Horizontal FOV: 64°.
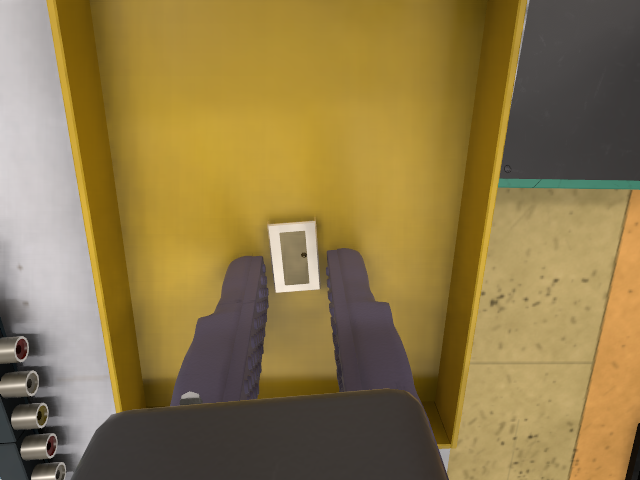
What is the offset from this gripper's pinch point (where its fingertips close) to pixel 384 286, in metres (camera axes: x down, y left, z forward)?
(0.004, -0.029, 0.003)

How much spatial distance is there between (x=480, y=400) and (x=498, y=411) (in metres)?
0.055

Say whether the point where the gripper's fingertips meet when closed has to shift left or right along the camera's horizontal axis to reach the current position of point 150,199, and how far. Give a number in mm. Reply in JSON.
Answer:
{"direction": "left", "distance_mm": 44}

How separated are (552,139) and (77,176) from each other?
2.195 feet

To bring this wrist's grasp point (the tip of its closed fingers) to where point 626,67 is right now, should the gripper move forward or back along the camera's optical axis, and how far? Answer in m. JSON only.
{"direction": "forward", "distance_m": 0.477}

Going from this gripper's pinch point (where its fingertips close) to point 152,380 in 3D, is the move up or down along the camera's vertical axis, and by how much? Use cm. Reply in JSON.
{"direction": "down", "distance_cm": 3.8}

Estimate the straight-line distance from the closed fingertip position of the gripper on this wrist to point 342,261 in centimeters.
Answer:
2.1

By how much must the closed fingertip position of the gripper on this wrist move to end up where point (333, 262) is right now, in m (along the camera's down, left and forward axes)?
(-0.005, -0.012, -0.013)

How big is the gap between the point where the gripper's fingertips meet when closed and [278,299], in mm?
11

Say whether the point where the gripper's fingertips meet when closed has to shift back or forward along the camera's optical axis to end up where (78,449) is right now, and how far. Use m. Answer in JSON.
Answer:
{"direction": "forward", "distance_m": 0.027}

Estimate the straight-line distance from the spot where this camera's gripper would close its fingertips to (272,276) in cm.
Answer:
0.8

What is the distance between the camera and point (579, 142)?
0.678 m

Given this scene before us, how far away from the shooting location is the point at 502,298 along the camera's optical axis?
103.9cm

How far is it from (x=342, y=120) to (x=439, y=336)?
83 mm

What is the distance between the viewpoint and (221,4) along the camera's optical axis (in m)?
0.136

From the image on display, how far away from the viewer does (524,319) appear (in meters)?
1.060

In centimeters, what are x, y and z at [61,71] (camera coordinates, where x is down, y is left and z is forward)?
(-4.0, 6.1, 12.0)

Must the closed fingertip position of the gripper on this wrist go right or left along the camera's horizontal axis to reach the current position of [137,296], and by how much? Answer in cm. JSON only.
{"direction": "left", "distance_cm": 5.3}

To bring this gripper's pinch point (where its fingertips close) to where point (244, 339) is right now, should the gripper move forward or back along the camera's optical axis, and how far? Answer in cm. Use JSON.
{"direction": "back", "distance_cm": 4.9}

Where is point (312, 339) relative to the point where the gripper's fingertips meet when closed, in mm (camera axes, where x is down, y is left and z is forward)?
(23, -5, 10)
